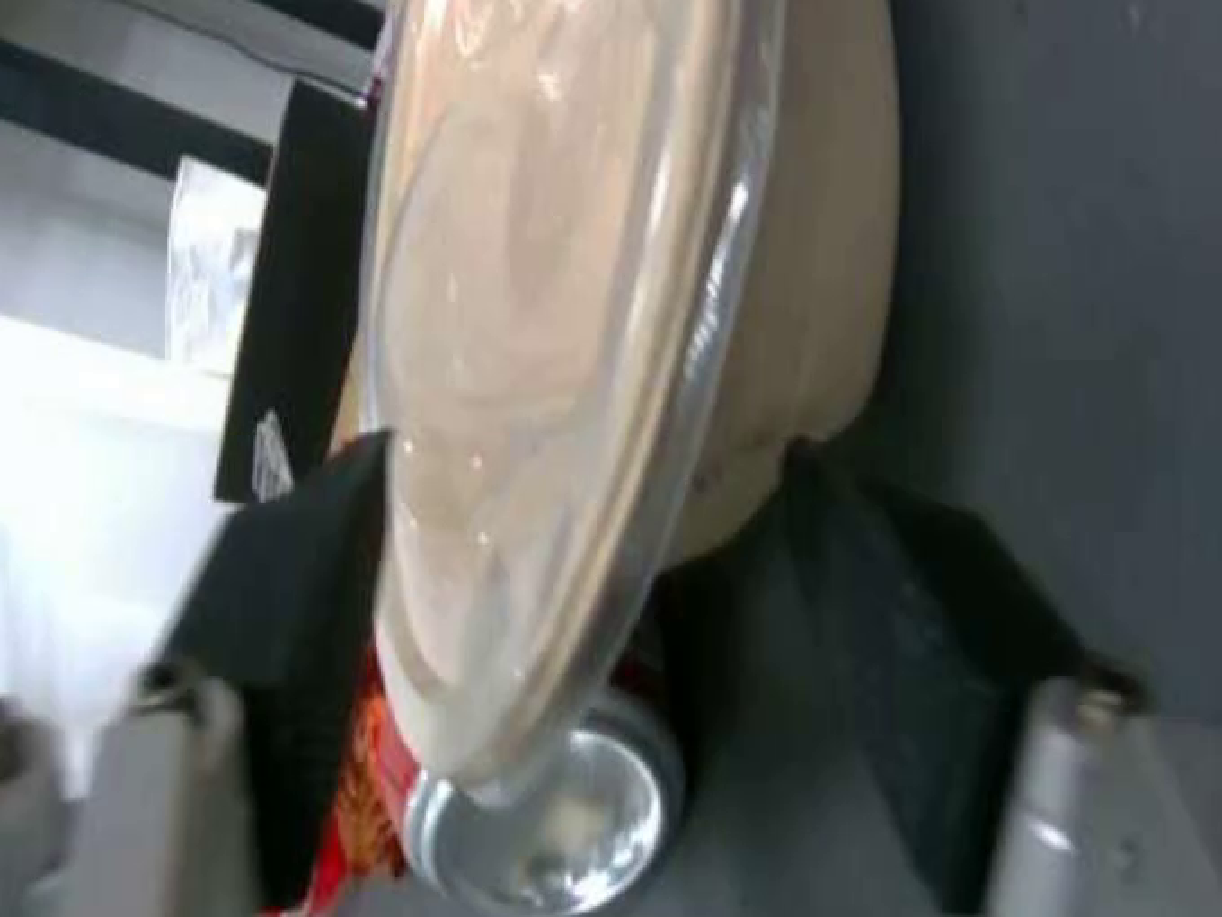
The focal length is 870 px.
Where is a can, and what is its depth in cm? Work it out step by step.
Position in the image: (584, 831)
Endpoints: (403, 846), (677, 742)
Apparent size = √((677 − 403)² + (846 − 742)²) = 293 px
Real size ≈ 5.4 cm
Depth = focal length × real size / apparent size = 870 × 5.4 / 293 = 16.0 cm
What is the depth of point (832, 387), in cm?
14.0
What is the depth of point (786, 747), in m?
0.15
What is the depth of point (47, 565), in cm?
78.7
